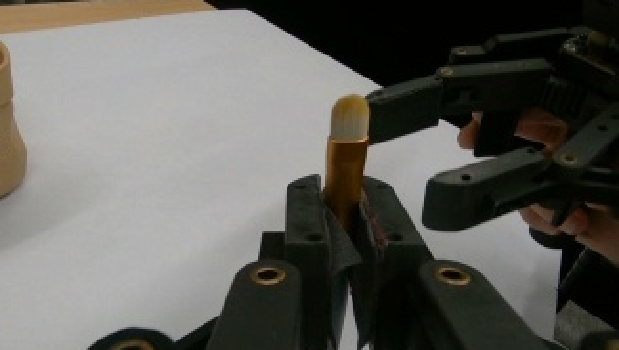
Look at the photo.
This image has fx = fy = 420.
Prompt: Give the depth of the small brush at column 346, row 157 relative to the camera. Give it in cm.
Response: 9.5

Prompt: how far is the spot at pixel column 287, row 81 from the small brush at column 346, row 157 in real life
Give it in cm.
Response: 38.5

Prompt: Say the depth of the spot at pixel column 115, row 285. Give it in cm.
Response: 20.9

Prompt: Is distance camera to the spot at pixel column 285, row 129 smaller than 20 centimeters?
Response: No

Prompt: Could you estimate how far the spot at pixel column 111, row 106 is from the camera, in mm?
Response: 327

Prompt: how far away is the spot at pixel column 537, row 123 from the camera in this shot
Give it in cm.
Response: 22.2

